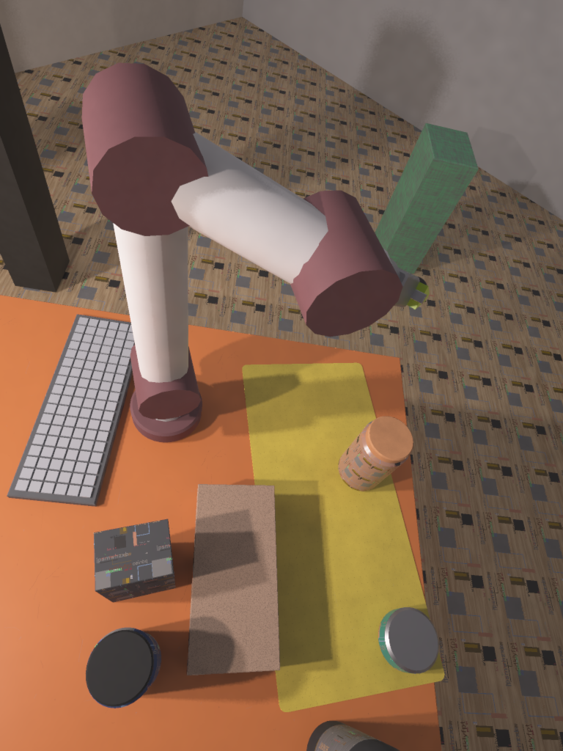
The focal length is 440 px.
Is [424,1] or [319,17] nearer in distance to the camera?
[424,1]

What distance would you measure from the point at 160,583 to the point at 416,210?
174.3 cm

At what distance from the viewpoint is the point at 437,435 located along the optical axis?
170.1cm

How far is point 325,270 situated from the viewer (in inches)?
14.89

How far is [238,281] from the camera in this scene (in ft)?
6.281

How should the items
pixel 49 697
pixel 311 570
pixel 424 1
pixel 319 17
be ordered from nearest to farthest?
pixel 49 697, pixel 311 570, pixel 424 1, pixel 319 17

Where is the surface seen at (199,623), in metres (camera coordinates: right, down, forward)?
(-0.108, 0.328, 0.587)

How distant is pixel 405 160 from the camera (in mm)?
2664

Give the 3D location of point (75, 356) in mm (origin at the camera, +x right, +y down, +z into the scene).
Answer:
(-378, -36, 813)

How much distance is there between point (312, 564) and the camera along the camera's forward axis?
28.20 inches

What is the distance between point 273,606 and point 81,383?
49.0cm

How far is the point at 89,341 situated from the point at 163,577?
47.8 centimetres

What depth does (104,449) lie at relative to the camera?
28.98 inches

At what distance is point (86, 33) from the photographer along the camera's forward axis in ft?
8.299

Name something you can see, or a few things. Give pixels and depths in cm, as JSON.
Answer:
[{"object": "jar", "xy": [122, 667], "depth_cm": 48.5}]

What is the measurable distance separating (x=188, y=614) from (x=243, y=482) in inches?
8.45

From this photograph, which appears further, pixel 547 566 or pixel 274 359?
pixel 547 566

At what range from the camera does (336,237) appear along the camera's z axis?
386 millimetres
